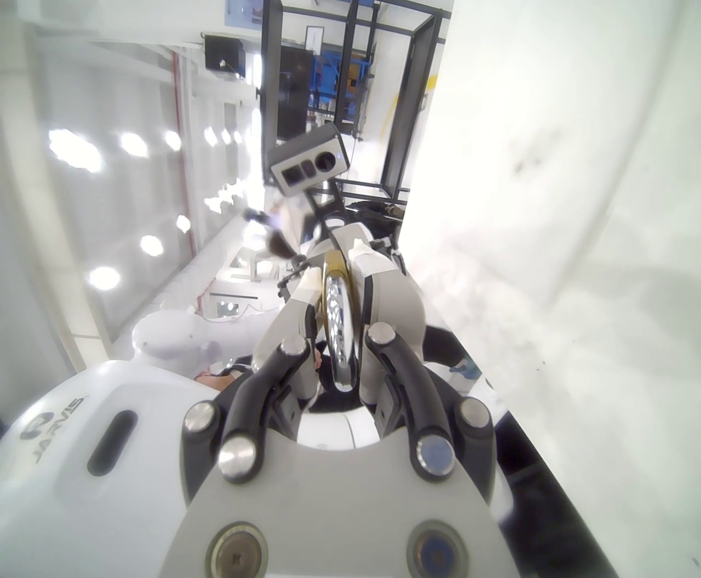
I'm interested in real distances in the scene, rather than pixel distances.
Euclidean distance the point at (x=57, y=227) to the point at (x=202, y=140):
283.8 centimetres.
range to the point at (x=67, y=383):
28.6 centimetres.
the point at (x=317, y=91) range from camera:
382.6 centimetres.
